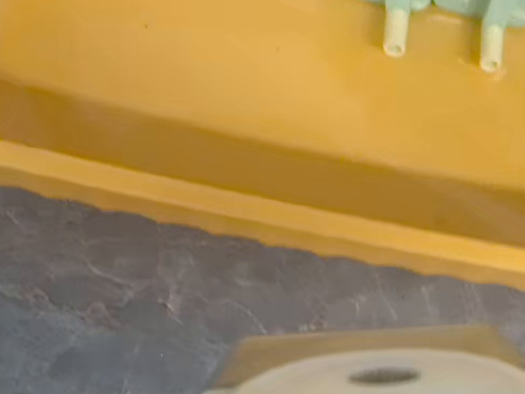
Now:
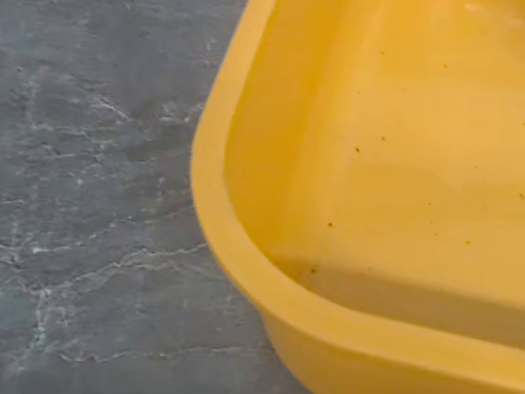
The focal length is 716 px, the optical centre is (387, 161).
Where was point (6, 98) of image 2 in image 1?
out of view
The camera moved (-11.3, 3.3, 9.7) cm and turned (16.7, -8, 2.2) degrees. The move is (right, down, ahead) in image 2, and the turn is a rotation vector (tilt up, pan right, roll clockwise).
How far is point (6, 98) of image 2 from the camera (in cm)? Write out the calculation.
Same point in image 1: out of view, so can't triangulate
Depth ≈ 27.2 cm
